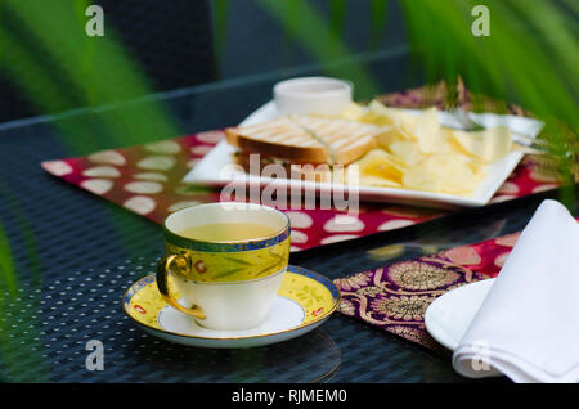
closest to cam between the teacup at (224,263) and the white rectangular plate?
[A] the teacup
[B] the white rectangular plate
[A] the teacup
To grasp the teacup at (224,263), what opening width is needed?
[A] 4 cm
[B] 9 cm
[B] 9 cm
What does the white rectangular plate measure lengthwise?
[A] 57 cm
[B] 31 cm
[B] 31 cm
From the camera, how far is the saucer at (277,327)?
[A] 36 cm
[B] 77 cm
[B] 77 cm
